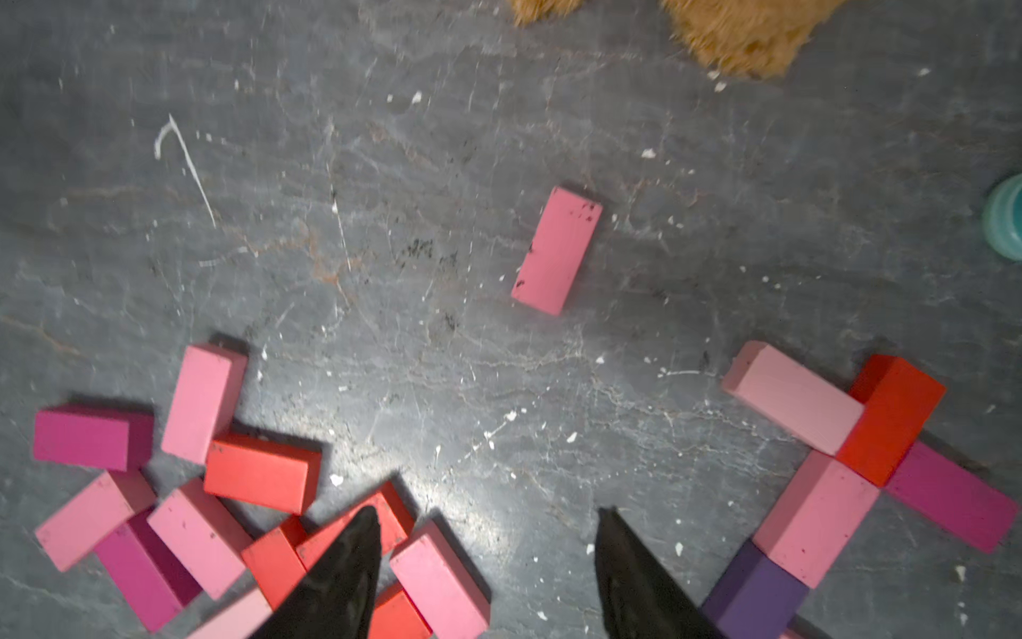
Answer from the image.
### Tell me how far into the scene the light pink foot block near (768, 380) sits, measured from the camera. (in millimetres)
189 mm

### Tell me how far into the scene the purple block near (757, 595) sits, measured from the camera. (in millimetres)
190 mm

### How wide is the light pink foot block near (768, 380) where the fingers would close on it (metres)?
0.031 m

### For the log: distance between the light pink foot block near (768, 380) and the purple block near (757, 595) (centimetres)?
10.7 cm

